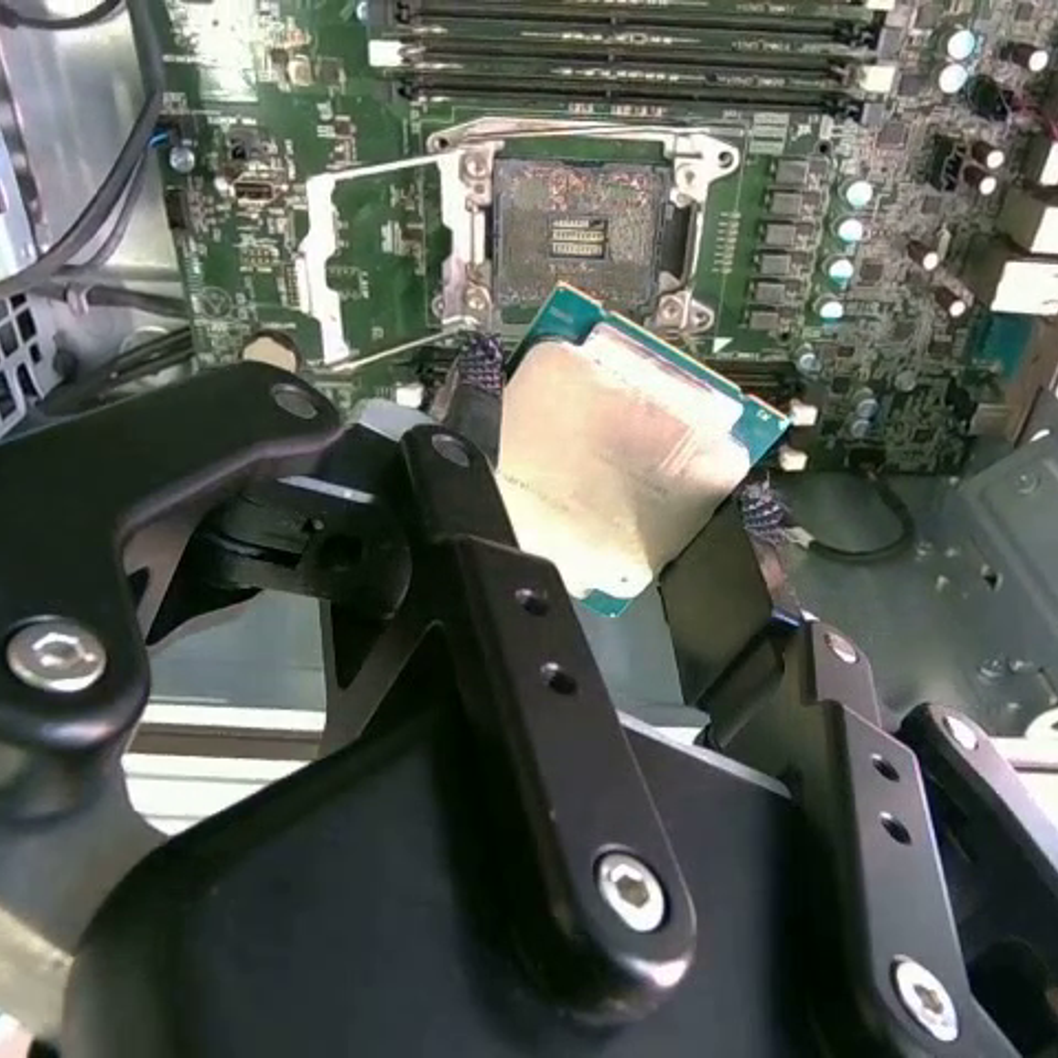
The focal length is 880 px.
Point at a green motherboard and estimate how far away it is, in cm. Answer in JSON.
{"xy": [746, 170], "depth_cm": 28.9}
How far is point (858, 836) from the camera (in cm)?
8.1
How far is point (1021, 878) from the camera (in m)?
0.094
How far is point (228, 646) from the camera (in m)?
0.254
